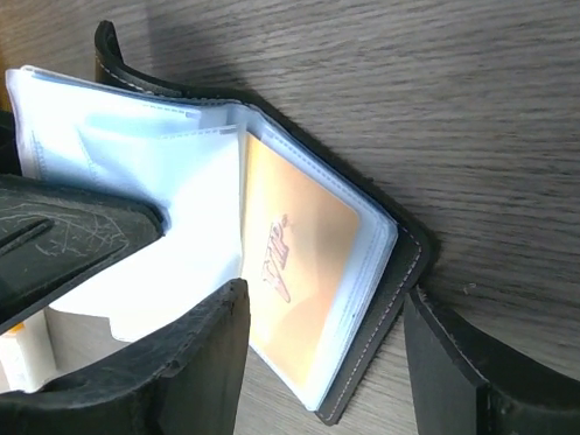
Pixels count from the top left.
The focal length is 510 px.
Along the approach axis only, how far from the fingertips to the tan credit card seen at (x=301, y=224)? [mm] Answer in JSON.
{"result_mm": 24}
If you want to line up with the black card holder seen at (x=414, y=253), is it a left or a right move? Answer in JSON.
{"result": "right"}
